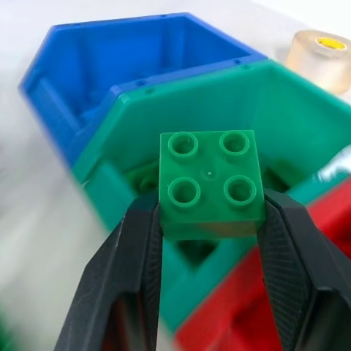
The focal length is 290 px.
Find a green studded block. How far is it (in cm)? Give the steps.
Pixel: (211, 183)
Endpoints: (209, 131), (212, 239)
Span in pixels = √((212 - 209)² + (239 - 131)²) = 108 px
Actual span ≈ 3.8 cm
Distance = focal length · actual span / span in pixels = 290 · 3.8 / 108 = 10.2 cm
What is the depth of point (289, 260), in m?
0.065
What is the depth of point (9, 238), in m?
0.193
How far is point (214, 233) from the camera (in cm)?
9.4
